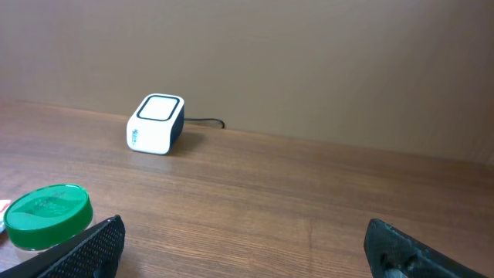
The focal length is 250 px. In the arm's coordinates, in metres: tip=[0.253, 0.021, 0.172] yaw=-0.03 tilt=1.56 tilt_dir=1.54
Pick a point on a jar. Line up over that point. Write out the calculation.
Jar: pixel (50, 215)
Spot straight below the gripper: below the image
Gap right in the image ≈ -0.167 m
Gap up in the image ≈ 0.099 m
Image right, in the arm's axes = (cos(yaw), sin(yaw)) = (cos(-0.03), sin(-0.03)) = (1.000, -0.030)
Image up, in the arm's axes = (-sin(yaw), cos(yaw)) = (0.030, 1.000)
Move = gap right × image right + gap up × image up = -0.167 × (1.000, -0.030) + 0.099 × (0.030, 1.000) = (-0.164, 0.104) m
Target = tip + move = (0.253, 0.021) + (-0.164, 0.104) = (0.089, 0.125) m
Length of the move = √((-0.164)² + 0.104²) = 0.194 m
Lined up already (within 0.02 m)? 0.194 ≥ 0.02, so no
